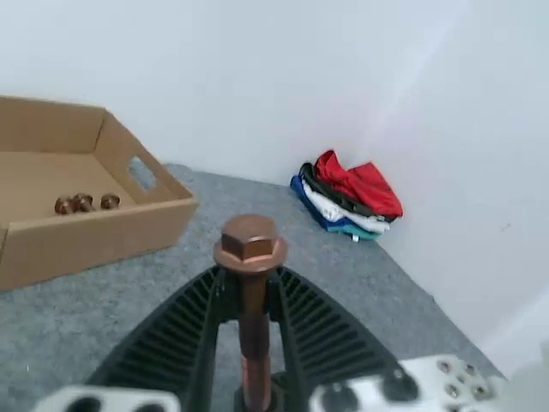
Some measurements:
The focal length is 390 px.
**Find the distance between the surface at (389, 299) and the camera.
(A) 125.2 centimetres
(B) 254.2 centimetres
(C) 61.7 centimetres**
C

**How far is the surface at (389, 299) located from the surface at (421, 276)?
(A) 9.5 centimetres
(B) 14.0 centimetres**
B

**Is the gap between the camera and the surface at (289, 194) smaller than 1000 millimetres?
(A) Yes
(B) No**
A

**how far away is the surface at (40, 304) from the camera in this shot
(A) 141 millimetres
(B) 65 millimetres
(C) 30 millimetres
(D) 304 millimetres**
D

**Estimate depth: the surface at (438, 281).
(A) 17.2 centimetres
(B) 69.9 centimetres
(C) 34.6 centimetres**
B

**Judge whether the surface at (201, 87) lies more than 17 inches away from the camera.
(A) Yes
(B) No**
A

